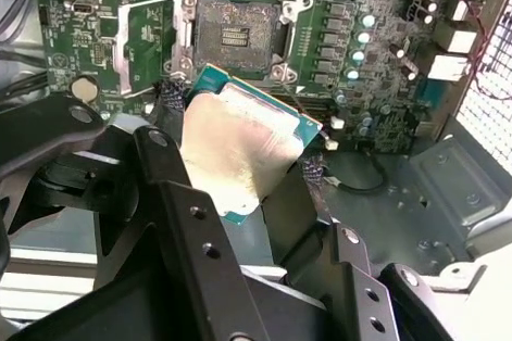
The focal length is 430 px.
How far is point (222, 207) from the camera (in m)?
0.161
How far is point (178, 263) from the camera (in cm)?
7.4
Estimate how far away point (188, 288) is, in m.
0.070
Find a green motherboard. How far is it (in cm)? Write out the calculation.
Location: (283, 2)
Edge pixels: (44, 34), (431, 34)
Apparent span = 431 - 44 = 387 px
True span ~ 28.4 cm
Depth = focal length * true span / apparent span = 430 * 28.4 / 387 = 31.6 cm
